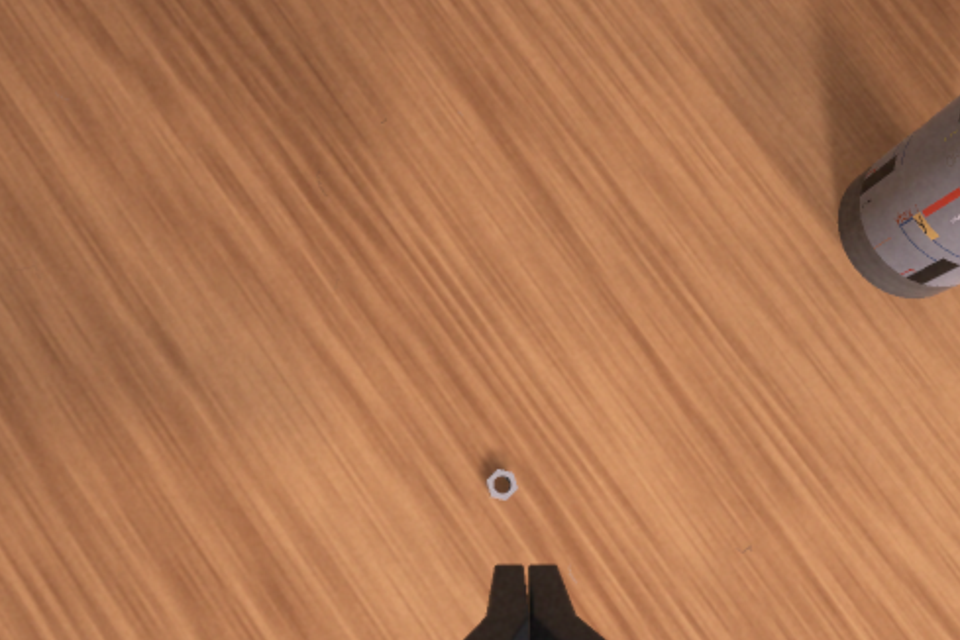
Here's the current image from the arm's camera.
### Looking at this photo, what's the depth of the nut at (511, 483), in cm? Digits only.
26.1

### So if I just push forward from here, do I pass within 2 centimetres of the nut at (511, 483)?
Yes

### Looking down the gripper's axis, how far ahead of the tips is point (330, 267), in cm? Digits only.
12.6

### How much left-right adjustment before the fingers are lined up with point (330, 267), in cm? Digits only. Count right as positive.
-6.3

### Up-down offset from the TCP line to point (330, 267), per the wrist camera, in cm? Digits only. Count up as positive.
+6.1

